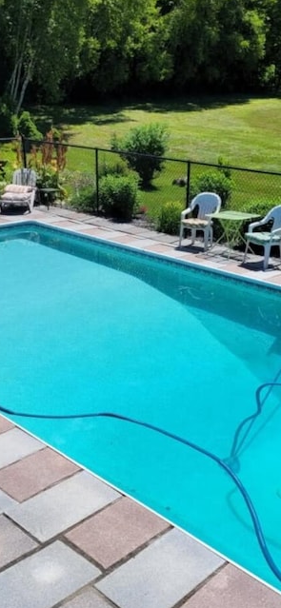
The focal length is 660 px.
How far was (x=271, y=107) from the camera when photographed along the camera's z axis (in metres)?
32.8

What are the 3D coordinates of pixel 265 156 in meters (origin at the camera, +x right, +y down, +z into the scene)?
(4.08, -4.77, 22.14)

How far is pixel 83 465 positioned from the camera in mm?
4498

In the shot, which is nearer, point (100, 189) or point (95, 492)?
point (95, 492)

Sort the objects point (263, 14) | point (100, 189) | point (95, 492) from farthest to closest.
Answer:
point (263, 14) → point (100, 189) → point (95, 492)

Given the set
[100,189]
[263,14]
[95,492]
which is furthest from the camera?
[263,14]

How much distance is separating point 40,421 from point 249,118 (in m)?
26.9

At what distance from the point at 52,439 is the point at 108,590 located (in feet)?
6.76

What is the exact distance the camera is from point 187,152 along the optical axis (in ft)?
71.9

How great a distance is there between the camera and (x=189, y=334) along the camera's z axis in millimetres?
7675

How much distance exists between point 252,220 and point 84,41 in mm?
18566

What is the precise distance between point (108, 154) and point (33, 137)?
2.22 m

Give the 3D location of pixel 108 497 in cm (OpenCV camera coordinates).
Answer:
(-20, 118, 395)

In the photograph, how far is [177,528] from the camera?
3685mm

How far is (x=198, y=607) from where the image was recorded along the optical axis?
10.0 feet

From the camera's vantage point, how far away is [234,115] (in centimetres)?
3061

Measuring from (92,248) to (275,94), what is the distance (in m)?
30.0

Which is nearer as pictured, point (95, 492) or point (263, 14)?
point (95, 492)

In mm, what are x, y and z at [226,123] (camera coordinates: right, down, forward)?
(3598, -7490, 28590)

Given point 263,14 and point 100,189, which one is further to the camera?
point 263,14

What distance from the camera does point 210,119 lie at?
29406mm

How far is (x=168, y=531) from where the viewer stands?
3.63 metres

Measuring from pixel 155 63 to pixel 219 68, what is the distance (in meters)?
5.34
